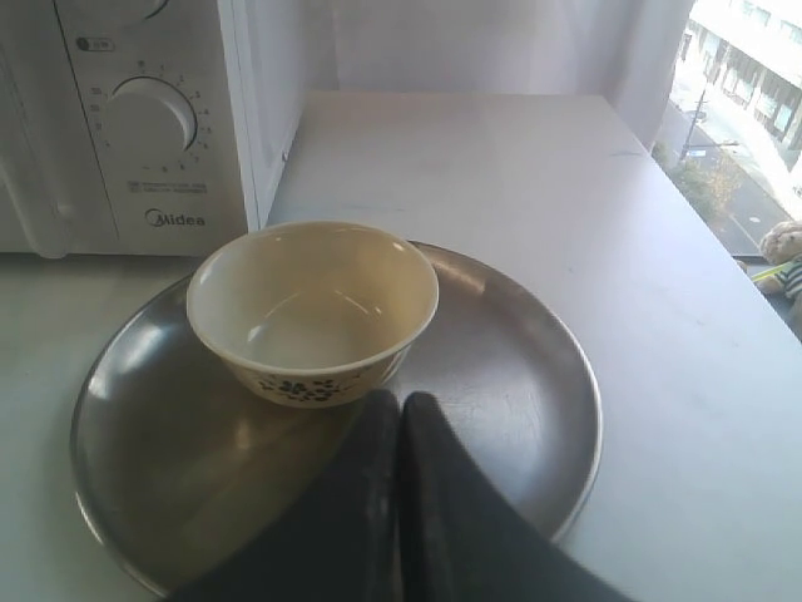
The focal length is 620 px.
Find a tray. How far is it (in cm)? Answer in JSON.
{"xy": [188, 463], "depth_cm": 29.6}
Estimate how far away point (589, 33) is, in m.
0.75
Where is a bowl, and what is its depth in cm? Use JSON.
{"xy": [313, 310], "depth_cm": 38.5}
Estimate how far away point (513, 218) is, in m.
0.51
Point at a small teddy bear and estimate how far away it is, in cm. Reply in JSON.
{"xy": [781, 245], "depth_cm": 160.9}
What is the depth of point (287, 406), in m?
0.33
